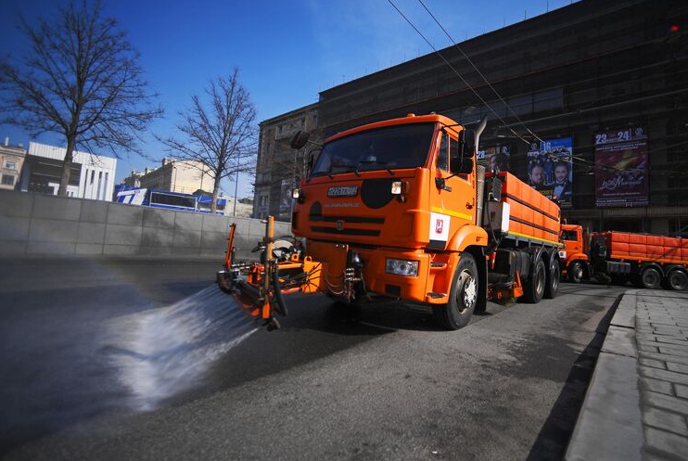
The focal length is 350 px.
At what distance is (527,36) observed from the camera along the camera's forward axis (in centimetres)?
3140

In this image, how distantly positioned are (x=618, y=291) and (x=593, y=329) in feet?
30.2

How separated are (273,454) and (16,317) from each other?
441 centimetres

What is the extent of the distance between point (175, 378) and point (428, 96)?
39.9m

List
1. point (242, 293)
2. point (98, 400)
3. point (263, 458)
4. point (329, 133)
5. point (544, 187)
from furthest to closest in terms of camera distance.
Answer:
1. point (329, 133)
2. point (544, 187)
3. point (242, 293)
4. point (98, 400)
5. point (263, 458)

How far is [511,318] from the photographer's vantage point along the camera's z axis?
20.2ft

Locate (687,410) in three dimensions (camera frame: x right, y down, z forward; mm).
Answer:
(2529, 1323, 2541)

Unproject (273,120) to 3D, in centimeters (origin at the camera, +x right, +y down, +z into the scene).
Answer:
(-1153, -1800, 5668)

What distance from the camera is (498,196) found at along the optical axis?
5886mm

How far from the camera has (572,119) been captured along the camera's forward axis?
27.3 metres

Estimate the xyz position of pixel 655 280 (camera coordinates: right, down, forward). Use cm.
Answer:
(1427, 229, 1583)

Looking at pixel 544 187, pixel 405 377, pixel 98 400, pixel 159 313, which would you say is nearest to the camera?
pixel 98 400

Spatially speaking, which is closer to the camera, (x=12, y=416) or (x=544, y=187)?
(x=12, y=416)

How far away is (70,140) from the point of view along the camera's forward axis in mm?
12794

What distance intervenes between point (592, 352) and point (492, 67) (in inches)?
1395

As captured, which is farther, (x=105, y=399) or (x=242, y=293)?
(x=242, y=293)

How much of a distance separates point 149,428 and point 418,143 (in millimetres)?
4070

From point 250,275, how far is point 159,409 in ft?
5.36

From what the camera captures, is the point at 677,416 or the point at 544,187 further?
the point at 544,187

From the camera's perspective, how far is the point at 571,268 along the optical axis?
50.7 feet

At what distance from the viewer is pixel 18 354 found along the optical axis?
3142 mm

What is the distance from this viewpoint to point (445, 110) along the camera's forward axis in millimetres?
35561

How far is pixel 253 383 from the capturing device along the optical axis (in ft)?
9.50
